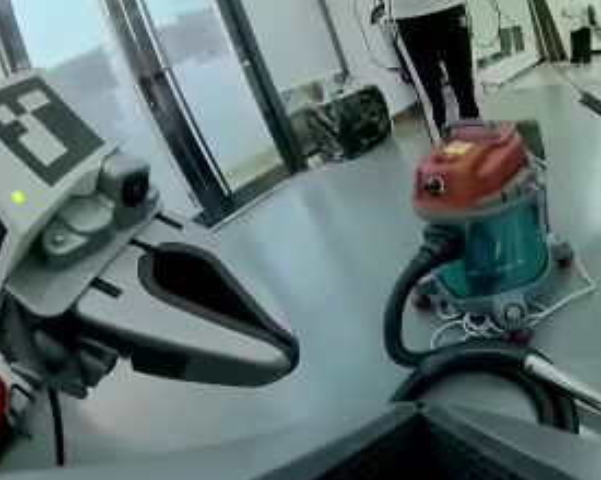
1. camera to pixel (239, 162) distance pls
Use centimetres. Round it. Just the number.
282
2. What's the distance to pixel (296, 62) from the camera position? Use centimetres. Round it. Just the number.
299
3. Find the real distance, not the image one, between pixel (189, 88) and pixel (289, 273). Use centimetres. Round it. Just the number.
180
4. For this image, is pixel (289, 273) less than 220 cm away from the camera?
Yes.
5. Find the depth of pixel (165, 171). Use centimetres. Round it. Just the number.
252
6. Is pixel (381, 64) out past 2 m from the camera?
Yes.
